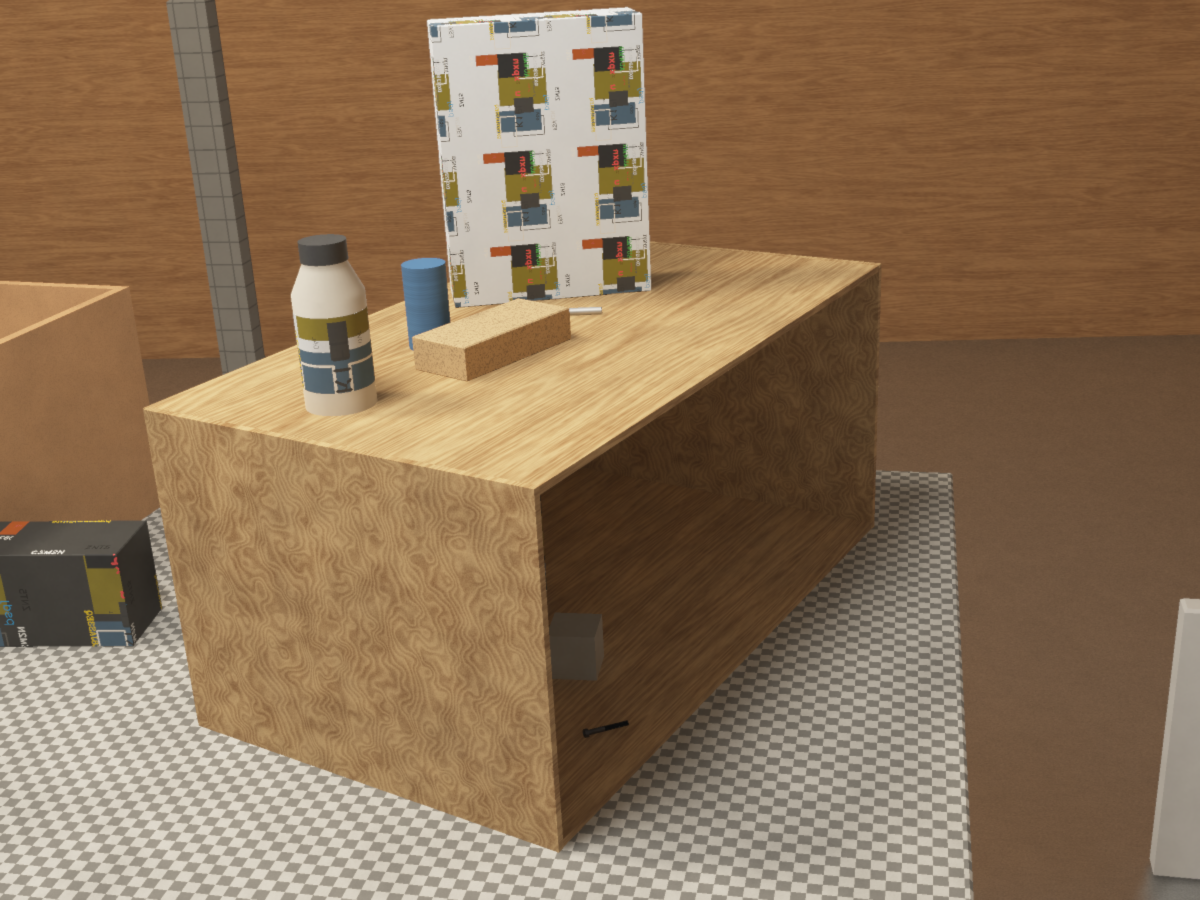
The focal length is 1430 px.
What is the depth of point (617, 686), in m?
1.039
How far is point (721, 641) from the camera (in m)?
1.093
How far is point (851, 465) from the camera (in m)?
1.269
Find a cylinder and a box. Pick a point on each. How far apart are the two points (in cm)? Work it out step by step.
Cylinder: pixel (425, 295), depth ≈ 100.9 cm
Box: pixel (542, 154), depth ≈ 109.6 cm
Gap in the image plane ≈ 14.2 cm
Depth gap = 109.6 - 100.9 = 8.7 cm
Distance = √(gap in the image plane² + depth gap²) = √(14.2² + 8.7²) = 16.7 cm
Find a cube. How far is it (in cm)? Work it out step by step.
Pixel: (576, 646)
Opposite edges: (576, 613), (576, 679)
Size in pixels = 679 - 613 = 66 px
Real size ≈ 4.9 cm
Distance from the camera = focal length × real size / size in pixels = 1430 × 4.9 / 66 = 106.2 cm
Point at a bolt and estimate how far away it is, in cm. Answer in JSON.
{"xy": [604, 728], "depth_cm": 98.1}
